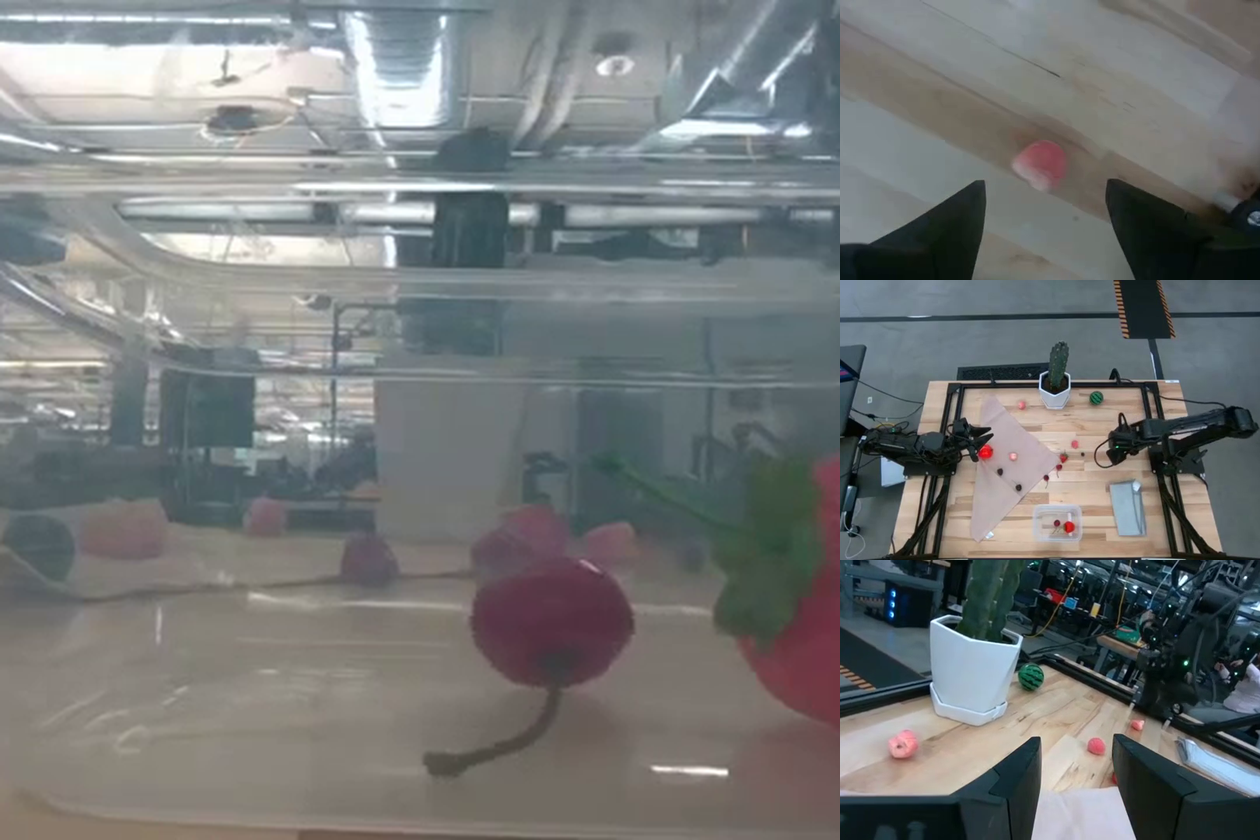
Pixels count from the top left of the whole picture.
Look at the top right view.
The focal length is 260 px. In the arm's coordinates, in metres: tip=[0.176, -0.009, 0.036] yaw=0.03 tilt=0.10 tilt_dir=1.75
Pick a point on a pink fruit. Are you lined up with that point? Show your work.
Pink fruit: at (1041, 164)
Going straight down, the gripper lands at: (1041, 157)
Gap right in the picture ≈ 0.000 m
Gap up in the picture ≈ -0.004 m
Picture right, in the arm's axes = (cos(yaw), sin(yaw)) = (cos(0.03), sin(0.03)) = (1.000, 0.030)
Picture up, in the arm's axes = (-sin(yaw), cos(yaw)) = (-0.030, 1.000)
Move = gap right · picture right + gap up · picture up = 0.000 · (1.000, 0.030) + (-0.004) · (-0.030, 1.000) = (0.000, -0.004) m
Target = tip + move = (0.176, -0.009) + (0.000, -0.004) = (0.176, -0.013) m
Distance to move = √(0.000² + (-0.004)²) = 0.004 m
Lined up (within 0.02 m)? 0.004 < 0.02, so yes
